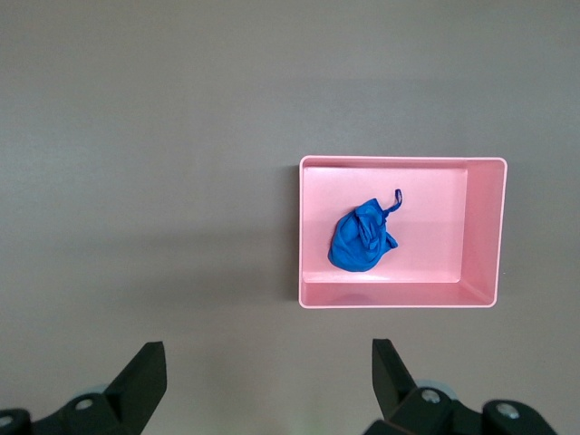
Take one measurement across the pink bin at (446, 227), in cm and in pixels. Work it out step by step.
Real span ~ 33.2 cm
Edge pixels: (300, 231), (500, 234)
Apparent span = sqrt((500 - 300)**2 + (234 - 231)**2) = 200 px
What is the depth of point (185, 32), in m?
0.596
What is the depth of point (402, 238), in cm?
64.8
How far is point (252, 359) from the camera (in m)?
0.674
